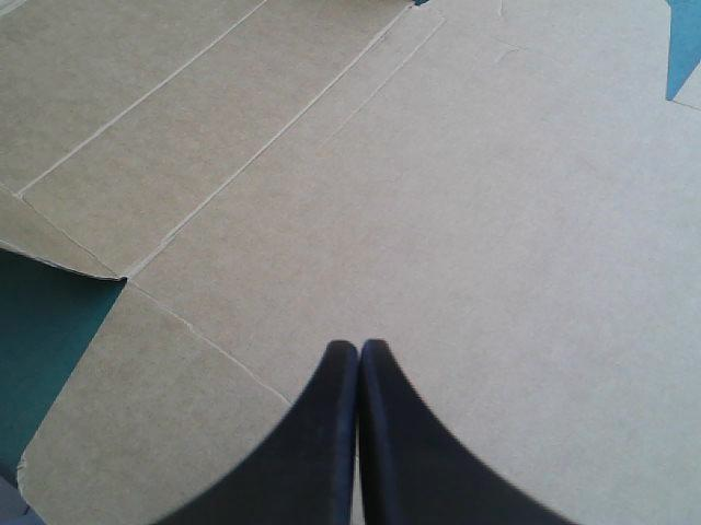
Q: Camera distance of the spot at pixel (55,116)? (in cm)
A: 34.9
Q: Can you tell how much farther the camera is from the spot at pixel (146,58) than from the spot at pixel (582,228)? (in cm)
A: 8.8
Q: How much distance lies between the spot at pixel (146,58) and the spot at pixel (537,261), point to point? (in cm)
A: 28.8
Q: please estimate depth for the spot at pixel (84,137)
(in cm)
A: 33.7
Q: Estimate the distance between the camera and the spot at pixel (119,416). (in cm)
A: 24.6
